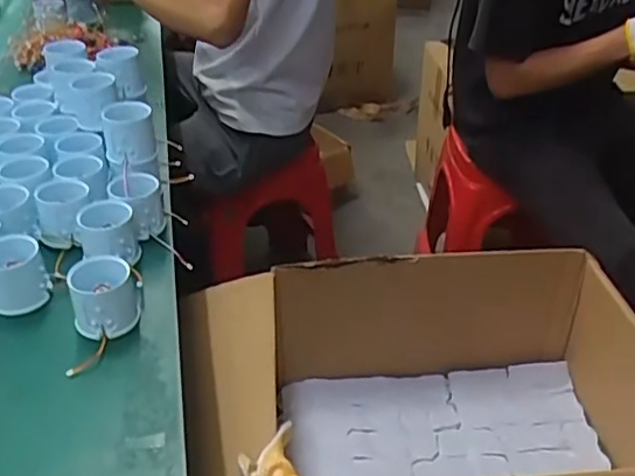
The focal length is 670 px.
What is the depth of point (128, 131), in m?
0.690
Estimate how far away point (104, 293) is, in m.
0.554
